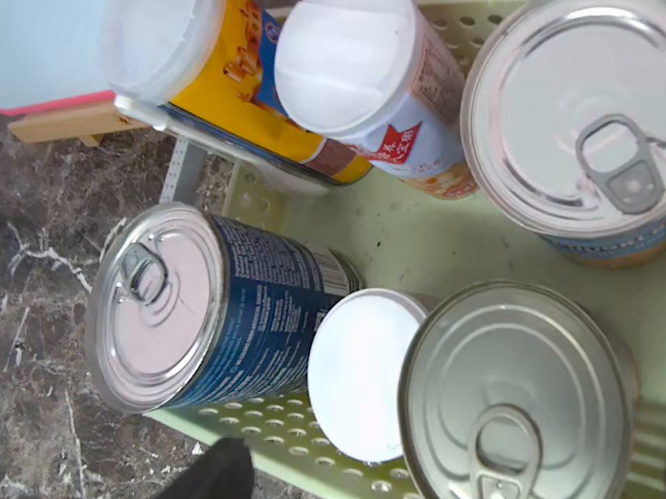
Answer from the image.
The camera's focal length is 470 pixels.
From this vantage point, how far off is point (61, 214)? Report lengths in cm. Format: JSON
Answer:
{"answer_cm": 51.7}
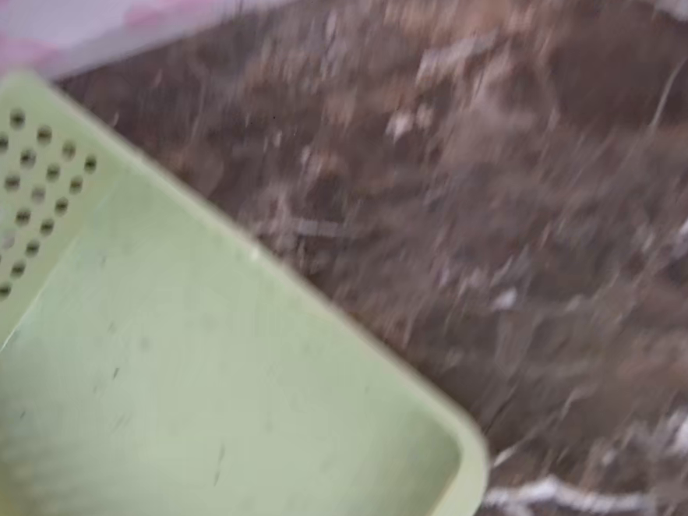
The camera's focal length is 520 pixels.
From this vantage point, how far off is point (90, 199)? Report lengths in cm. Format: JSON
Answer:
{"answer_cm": 34.6}
